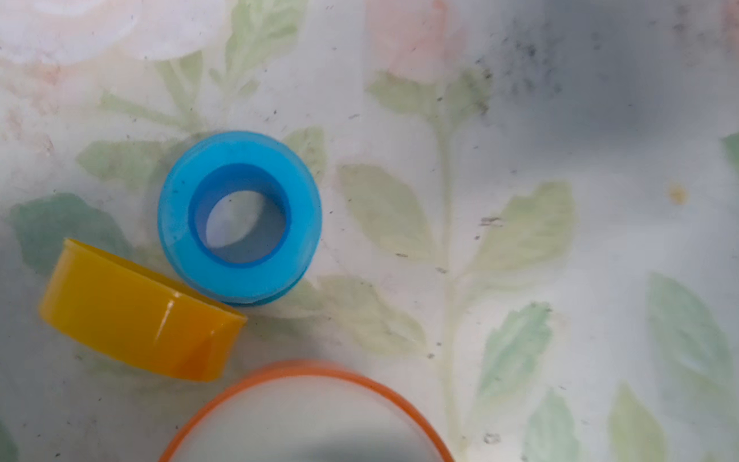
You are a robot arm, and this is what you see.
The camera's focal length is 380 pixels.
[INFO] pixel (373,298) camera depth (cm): 14.8
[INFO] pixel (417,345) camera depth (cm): 14.8
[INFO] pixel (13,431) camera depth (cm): 10.9
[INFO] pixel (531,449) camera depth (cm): 15.1
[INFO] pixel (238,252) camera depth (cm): 13.8
